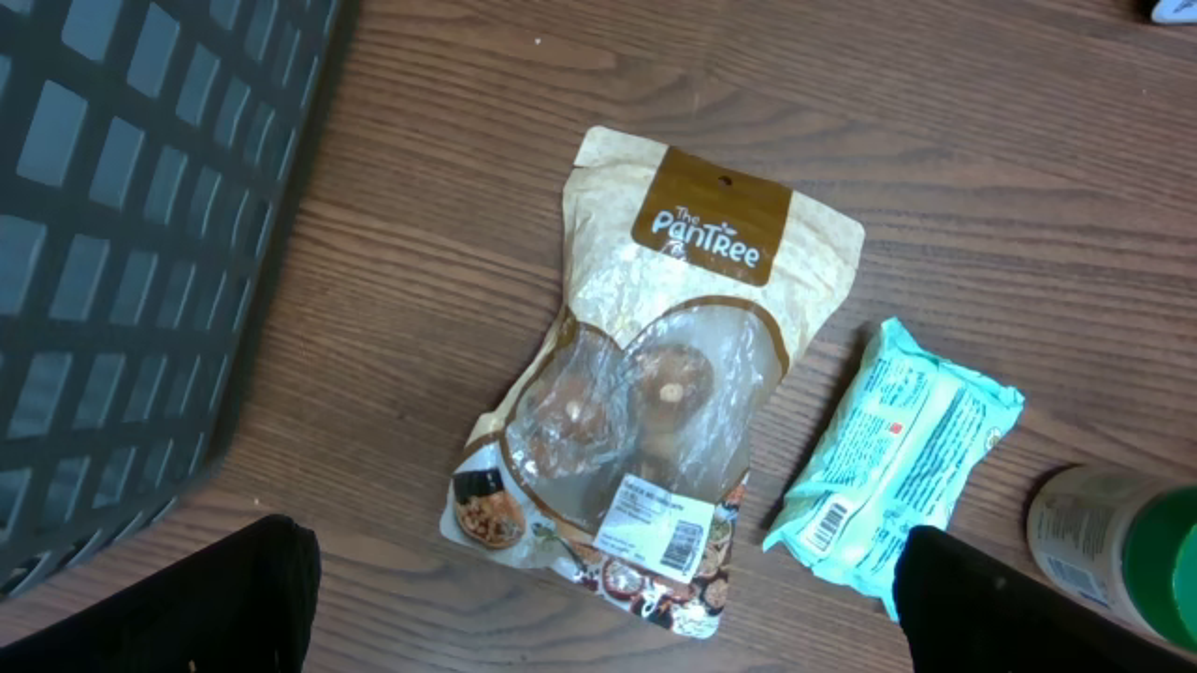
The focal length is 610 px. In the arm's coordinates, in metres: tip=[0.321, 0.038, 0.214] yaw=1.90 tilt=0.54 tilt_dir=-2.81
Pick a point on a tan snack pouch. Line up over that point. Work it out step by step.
Tan snack pouch: at (601, 475)
Spot straight below the gripper: (598, 443)
Offset right in the picture ≈ 0.000 m
Offset up in the picture ≈ -0.015 m
Picture right, in the arm's axes = (cos(yaw), sin(yaw)) = (cos(1.90), sin(1.90)) = (-0.323, 0.946)
Picture up, in the arm's axes = (-sin(yaw), cos(yaw)) = (-0.946, -0.323)
Move = offset right × picture right + offset up × picture up = 0.000 × (-0.323, 0.946) + (-0.015) × (-0.946, -0.323) = (0.014, 0.005) m
New position = tip + move = (0.321, 0.038) + (0.014, 0.005) = (0.335, 0.043) m
Length of the move = √(0.014² + 0.005²) = 0.015 m
Lined up before moving (within 0.02 m)? 0.015 < 0.02, so yes
